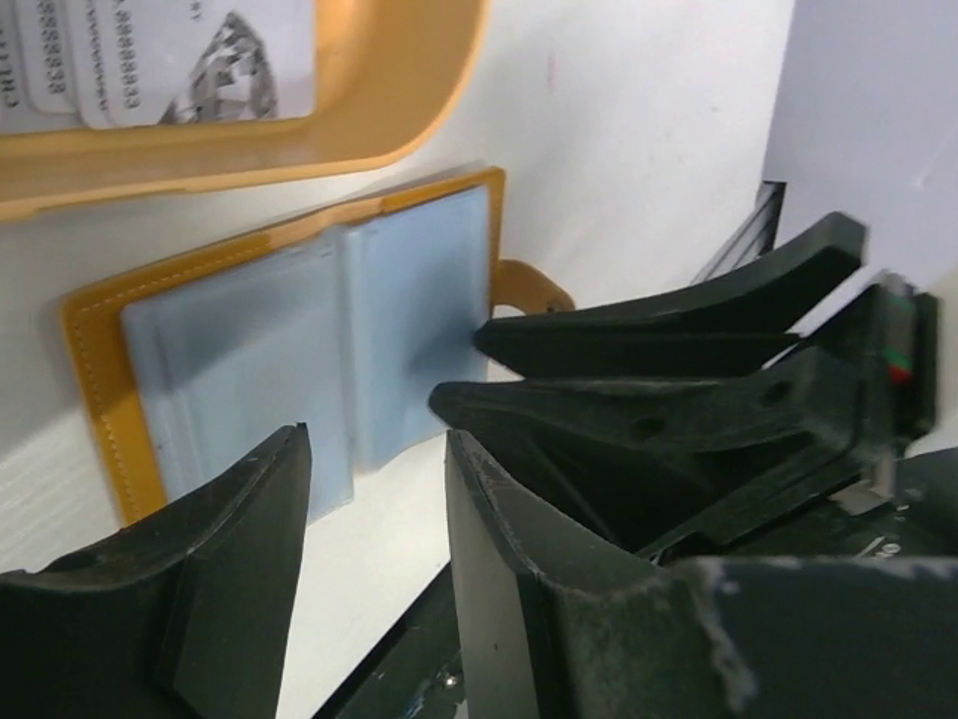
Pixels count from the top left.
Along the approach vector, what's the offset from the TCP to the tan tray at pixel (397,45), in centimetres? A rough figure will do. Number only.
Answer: 8
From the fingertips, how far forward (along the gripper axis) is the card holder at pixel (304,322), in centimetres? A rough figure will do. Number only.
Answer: 5
